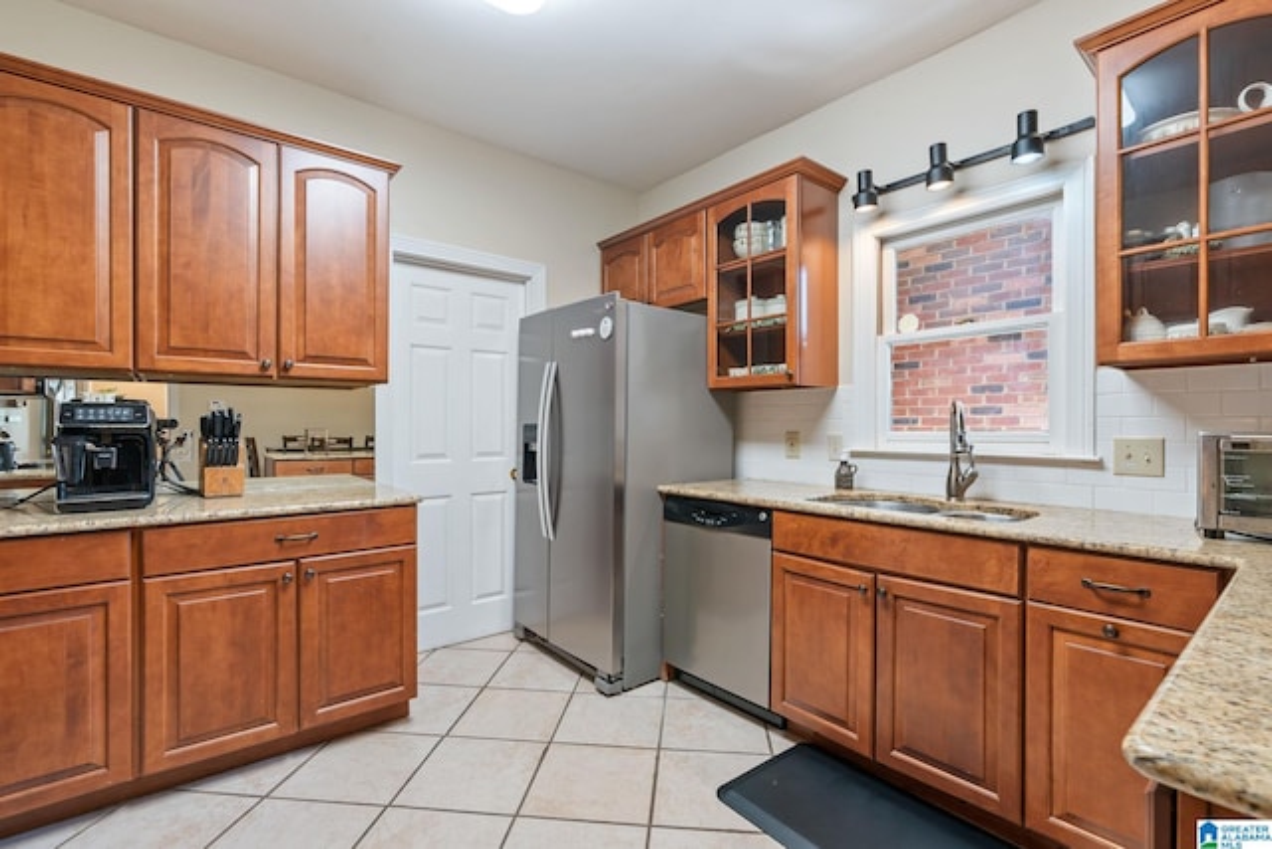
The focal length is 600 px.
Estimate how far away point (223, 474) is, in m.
2.164
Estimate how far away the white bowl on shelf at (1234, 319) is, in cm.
155.2
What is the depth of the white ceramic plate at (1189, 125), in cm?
163.2
